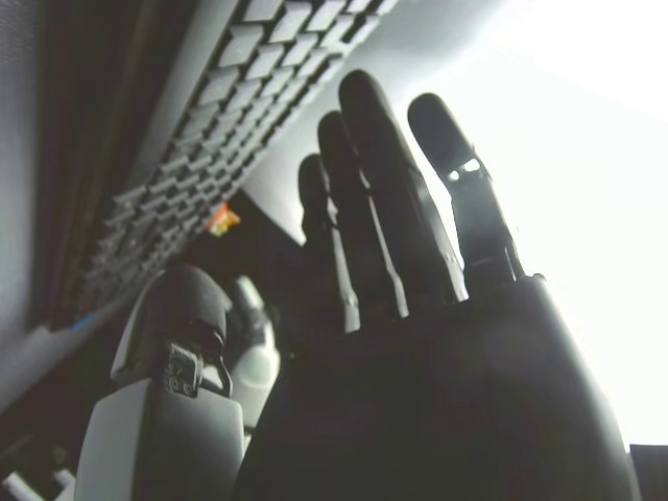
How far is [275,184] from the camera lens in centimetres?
49.4

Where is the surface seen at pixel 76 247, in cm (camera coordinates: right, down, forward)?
(-14.6, -1.0, 17.8)

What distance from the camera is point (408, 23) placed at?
324 millimetres

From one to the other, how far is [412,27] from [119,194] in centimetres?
31.2

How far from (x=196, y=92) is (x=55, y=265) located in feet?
0.50

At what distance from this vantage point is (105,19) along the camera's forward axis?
8.4 centimetres

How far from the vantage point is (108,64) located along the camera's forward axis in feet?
0.30

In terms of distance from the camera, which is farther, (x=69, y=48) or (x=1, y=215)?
(x=1, y=215)

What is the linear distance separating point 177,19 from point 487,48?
1.245ft

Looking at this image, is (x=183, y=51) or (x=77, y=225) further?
(x=77, y=225)

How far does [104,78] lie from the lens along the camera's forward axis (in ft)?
0.32

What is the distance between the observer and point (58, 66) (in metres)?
0.09

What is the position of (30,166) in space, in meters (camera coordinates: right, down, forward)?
(-0.113, -0.035, 0.116)

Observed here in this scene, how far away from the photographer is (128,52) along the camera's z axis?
0.09 metres

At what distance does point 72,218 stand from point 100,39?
3.90 inches

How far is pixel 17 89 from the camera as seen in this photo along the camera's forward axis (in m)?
0.09

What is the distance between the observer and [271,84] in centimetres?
15.1

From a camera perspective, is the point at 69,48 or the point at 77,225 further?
the point at 77,225

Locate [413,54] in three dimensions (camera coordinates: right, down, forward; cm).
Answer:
(5.9, -22.1, 35.8)

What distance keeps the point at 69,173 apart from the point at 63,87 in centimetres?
4.5

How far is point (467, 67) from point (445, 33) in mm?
55
